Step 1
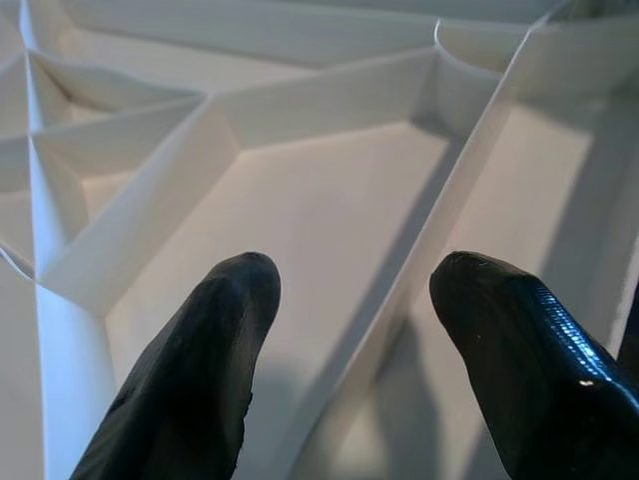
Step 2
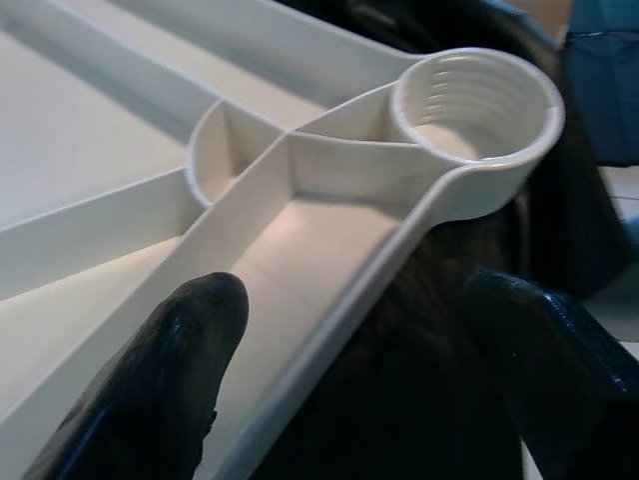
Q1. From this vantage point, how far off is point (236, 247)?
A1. 139mm

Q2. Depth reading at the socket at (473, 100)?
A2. 155mm

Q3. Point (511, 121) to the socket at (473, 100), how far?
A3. 17mm

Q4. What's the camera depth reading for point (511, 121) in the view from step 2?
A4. 149mm

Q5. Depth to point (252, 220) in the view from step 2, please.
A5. 142mm

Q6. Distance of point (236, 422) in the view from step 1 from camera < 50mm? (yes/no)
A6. no

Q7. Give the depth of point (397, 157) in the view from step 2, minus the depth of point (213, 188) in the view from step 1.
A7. -51mm

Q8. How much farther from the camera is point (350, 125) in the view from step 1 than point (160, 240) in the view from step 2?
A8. 37mm

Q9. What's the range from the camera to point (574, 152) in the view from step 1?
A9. 151mm

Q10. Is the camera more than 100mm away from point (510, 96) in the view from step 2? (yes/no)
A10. yes

